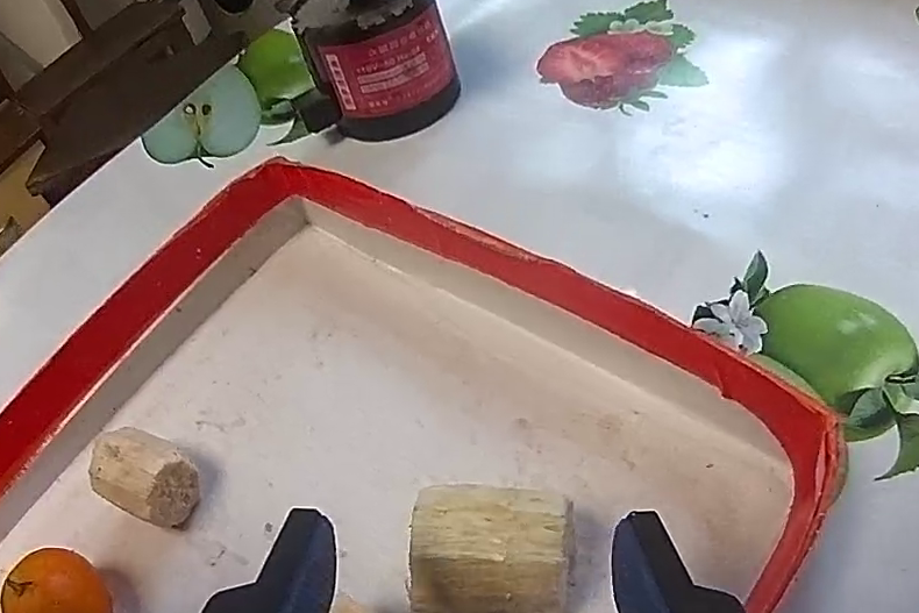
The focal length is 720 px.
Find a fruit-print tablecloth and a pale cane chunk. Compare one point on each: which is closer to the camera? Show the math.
Fruit-print tablecloth: pixel (859, 148), depth ~ 22.3 cm
Pale cane chunk: pixel (490, 549), depth ~ 14.3 cm
Compare the depths: 14.3 < 22.3
Closer to the camera: pale cane chunk
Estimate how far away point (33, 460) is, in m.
0.207
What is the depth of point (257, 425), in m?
0.208
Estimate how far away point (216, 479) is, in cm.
19.9
